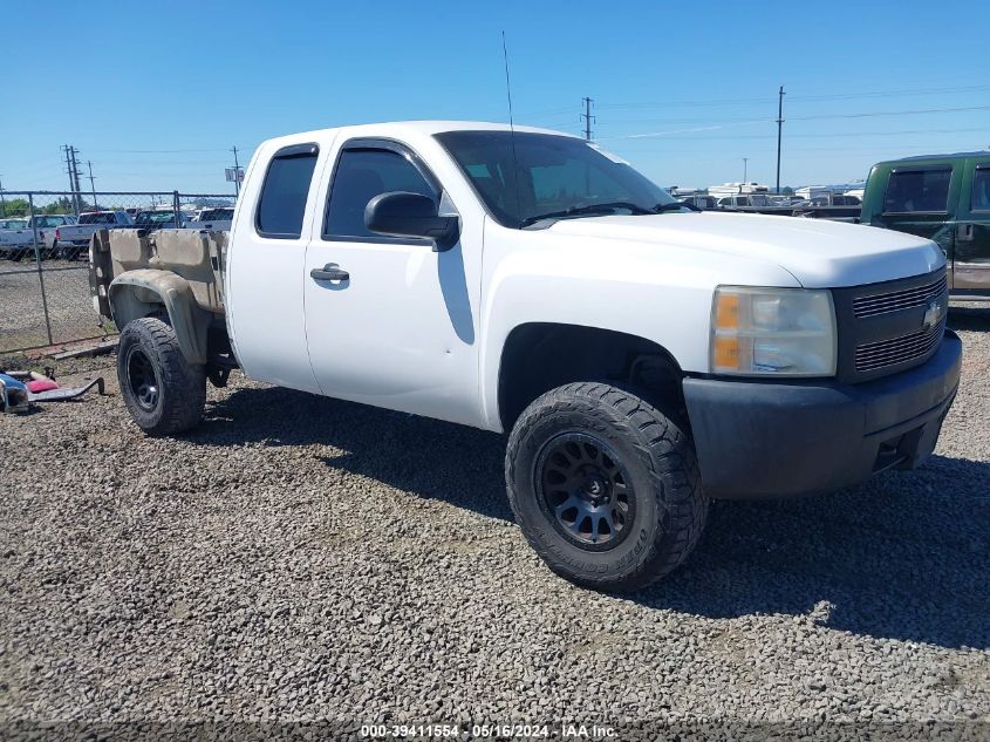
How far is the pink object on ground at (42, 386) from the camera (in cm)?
770.7
